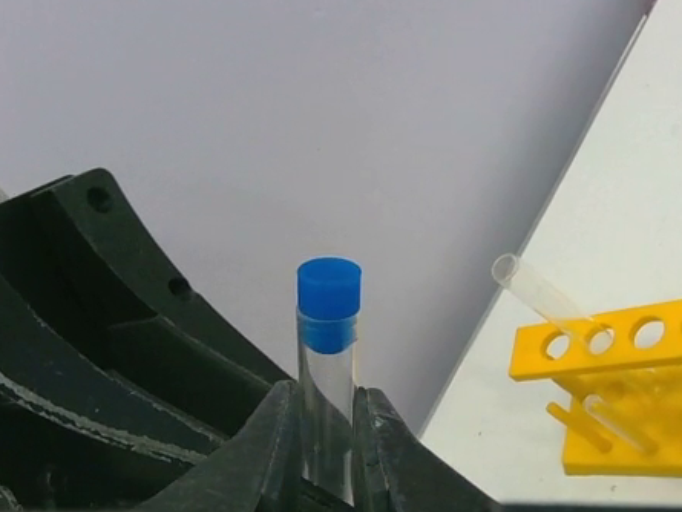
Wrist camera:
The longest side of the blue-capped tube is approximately 2.0 inches.
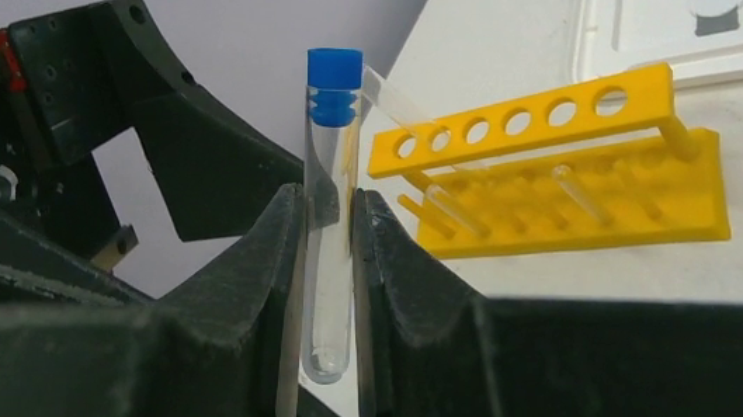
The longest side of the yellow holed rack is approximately 9.6 inches.
